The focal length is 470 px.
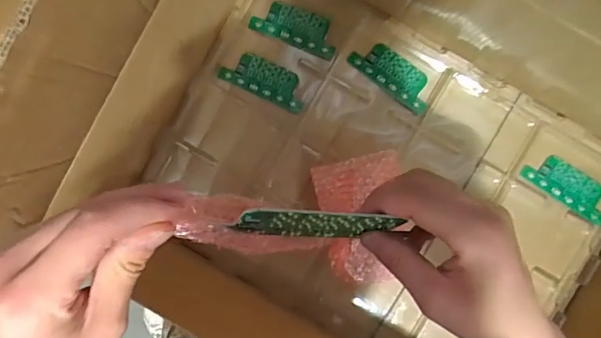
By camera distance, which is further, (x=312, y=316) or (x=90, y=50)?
(x=312, y=316)

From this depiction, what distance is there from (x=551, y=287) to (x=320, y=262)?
0.361m

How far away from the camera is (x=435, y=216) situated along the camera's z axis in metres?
0.250

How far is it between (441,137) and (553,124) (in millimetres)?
160

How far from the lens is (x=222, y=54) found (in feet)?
2.326

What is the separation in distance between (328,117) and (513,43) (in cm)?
26.5

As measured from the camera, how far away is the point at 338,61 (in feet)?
2.341

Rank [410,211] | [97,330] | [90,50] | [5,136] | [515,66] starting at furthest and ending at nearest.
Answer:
1. [515,66]
2. [90,50]
3. [5,136]
4. [410,211]
5. [97,330]

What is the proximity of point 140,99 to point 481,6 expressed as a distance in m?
0.436

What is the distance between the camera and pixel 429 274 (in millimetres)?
269

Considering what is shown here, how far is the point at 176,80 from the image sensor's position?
667mm

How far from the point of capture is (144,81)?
1.860 feet

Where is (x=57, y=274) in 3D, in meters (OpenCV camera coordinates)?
(-0.097, 0.042, 0.189)

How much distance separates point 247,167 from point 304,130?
132 mm

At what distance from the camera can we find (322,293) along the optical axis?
2.363 ft

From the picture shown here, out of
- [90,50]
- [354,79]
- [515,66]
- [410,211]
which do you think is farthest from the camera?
[354,79]

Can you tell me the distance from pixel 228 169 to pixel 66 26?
0.495m

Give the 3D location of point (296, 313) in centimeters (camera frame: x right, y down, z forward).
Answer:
(-0.7, 22.2, 72.2)

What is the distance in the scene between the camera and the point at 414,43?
710 millimetres

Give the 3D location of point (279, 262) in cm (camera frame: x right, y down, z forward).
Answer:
(-3.2, 14.1, 71.1)

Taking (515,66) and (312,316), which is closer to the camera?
(515,66)

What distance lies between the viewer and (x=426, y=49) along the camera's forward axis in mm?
715

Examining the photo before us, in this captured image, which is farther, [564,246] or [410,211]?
[564,246]
